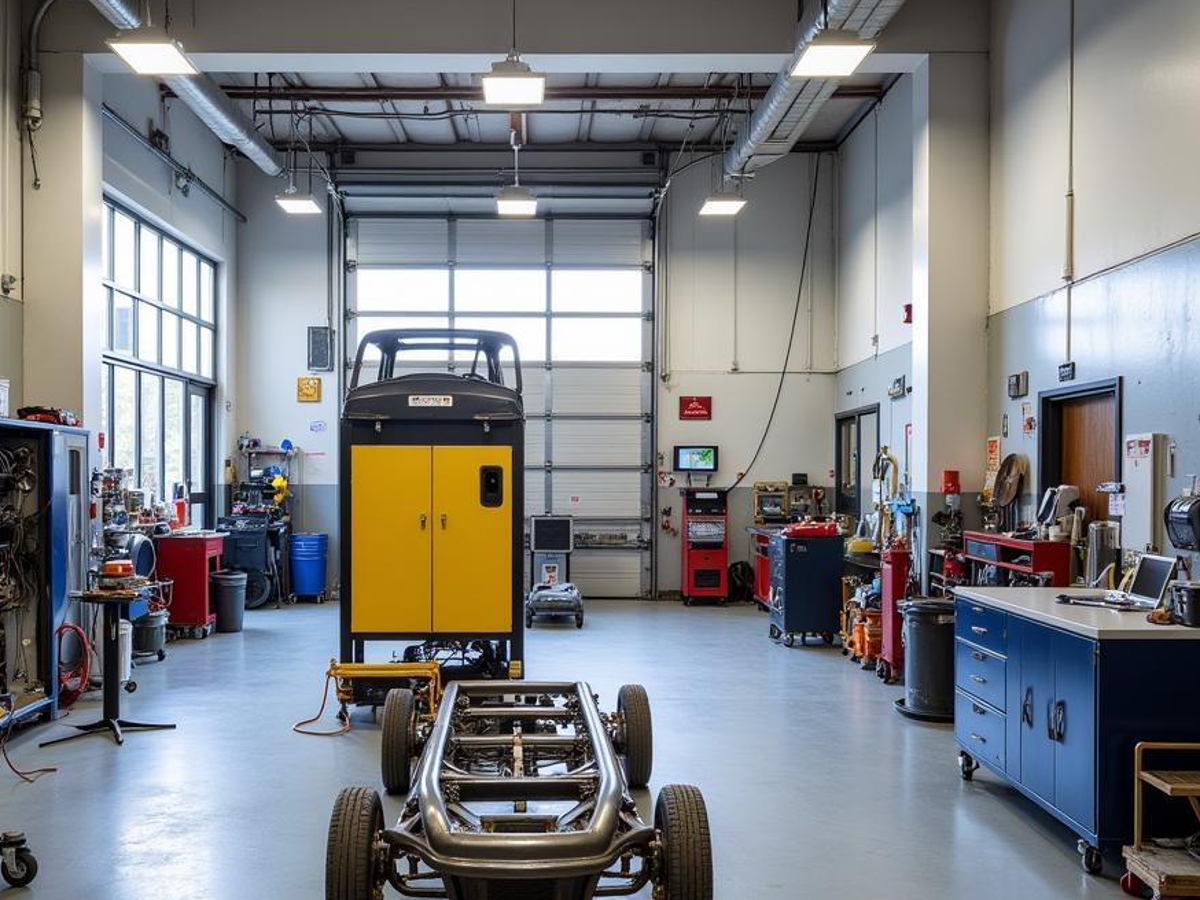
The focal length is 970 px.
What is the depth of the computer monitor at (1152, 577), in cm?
419.9
